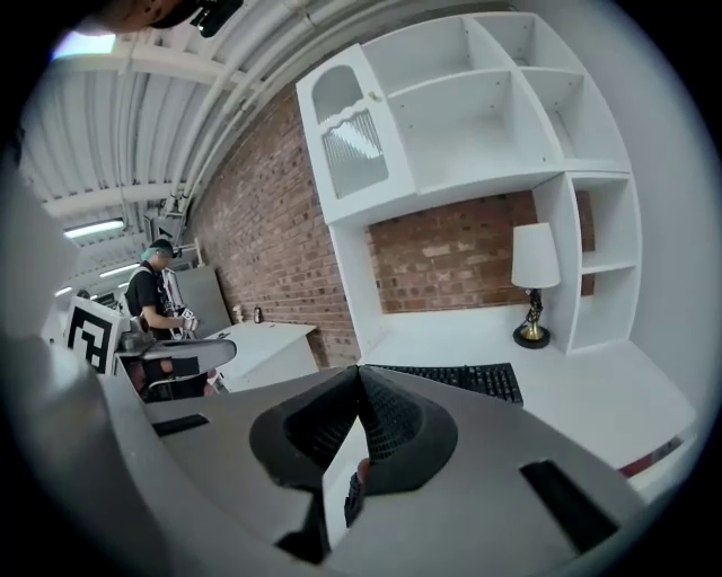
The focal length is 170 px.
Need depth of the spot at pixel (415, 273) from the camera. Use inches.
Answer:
29.9
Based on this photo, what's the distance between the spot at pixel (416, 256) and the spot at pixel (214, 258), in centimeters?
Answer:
240.9
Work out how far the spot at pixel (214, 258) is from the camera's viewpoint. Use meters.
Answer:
1.809
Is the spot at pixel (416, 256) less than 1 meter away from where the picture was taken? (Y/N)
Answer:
Y
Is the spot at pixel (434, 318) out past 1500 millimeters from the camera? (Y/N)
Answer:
N
